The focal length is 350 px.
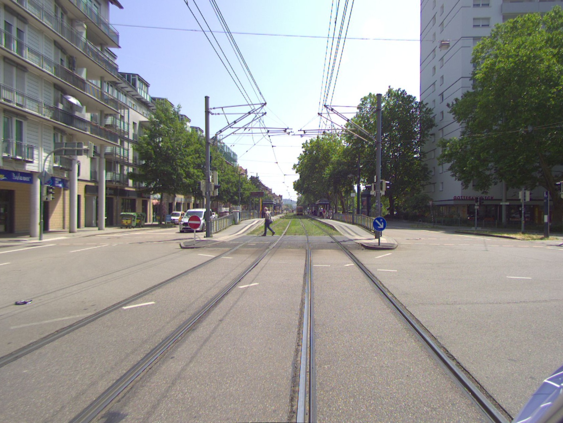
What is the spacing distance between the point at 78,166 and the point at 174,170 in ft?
37.8

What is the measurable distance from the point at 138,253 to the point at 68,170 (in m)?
16.7

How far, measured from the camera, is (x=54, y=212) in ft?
93.0

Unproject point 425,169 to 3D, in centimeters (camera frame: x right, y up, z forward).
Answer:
(2359, 660, 5752)

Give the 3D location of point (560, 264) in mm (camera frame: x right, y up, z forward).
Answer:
(7885, -1438, 10063)

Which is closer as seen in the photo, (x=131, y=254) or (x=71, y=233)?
(x=131, y=254)

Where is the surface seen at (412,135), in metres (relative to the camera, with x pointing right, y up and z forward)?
(20.72, 11.52, 55.50)

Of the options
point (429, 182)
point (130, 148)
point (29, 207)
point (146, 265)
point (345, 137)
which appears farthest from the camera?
point (345, 137)

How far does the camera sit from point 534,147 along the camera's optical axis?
31.8 metres

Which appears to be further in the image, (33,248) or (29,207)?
(29,207)

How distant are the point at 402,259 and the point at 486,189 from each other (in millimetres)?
46314

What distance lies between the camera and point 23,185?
25.1 metres

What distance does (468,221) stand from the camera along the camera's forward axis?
43.9 m

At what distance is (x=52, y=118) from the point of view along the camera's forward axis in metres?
21.8

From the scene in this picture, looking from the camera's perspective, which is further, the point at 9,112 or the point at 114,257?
the point at 9,112

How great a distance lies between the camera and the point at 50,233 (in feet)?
75.5

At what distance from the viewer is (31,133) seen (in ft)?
68.1

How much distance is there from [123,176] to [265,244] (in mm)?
27502

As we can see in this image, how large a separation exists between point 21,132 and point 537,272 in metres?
24.9

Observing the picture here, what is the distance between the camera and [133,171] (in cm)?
3735

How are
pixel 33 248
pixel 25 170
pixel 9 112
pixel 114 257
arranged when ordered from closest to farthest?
pixel 114 257 < pixel 33 248 < pixel 9 112 < pixel 25 170

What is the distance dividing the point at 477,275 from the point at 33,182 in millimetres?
24006

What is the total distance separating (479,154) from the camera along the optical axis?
3516 cm
